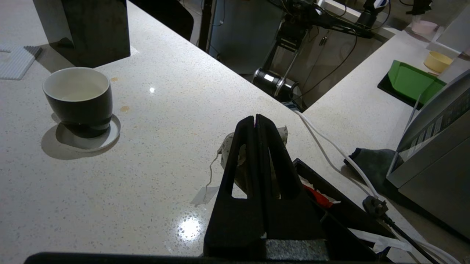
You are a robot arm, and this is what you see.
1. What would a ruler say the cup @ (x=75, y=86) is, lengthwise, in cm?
11.8
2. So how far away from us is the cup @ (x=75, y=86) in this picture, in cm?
38.9
